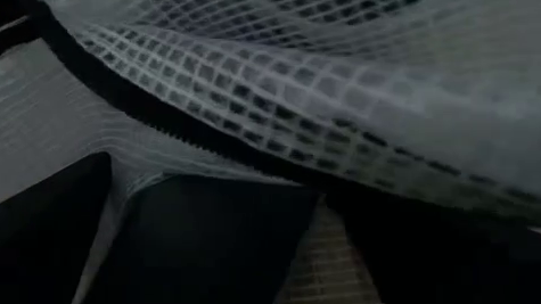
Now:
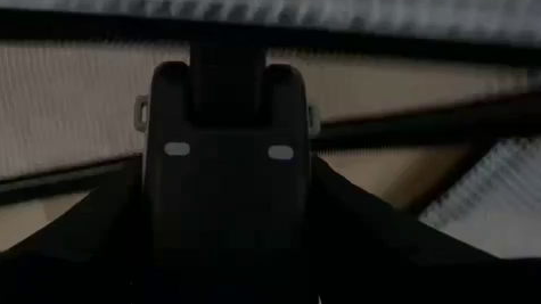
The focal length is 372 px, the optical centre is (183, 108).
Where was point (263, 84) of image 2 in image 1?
moved
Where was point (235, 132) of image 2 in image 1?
moved
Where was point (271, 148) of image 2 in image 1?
moved
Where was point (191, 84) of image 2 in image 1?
moved
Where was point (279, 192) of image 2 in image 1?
moved
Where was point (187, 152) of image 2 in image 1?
moved
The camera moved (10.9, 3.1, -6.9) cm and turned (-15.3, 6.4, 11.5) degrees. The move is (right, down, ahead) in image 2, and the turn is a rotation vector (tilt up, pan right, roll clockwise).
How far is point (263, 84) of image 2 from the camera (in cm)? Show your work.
In image 1: it moved, so can't triangulate
Estimated depth ≈ 8.8 cm
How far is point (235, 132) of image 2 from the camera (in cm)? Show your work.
In image 1: it moved, so can't triangulate
Estimated depth ≈ 8.6 cm
